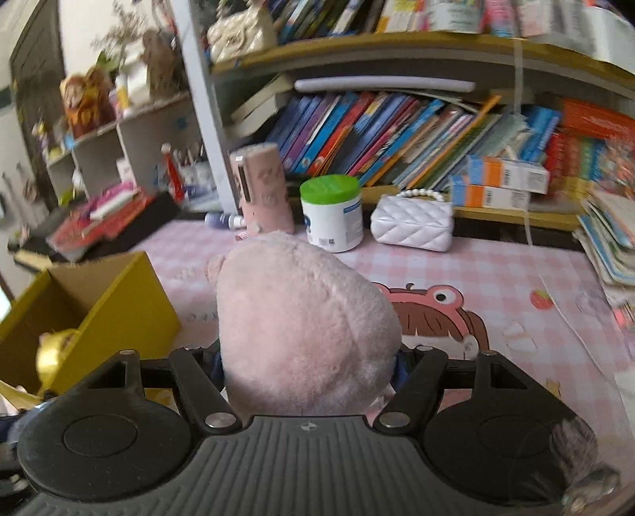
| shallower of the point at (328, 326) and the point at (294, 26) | the point at (328, 326) |
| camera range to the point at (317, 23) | 396 millimetres |
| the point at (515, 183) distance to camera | 388 millimetres |
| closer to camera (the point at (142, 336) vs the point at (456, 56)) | the point at (142, 336) |
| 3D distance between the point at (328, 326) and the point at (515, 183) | 474 millimetres |
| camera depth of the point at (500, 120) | 389 millimetres |
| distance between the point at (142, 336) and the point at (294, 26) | 535 millimetres |
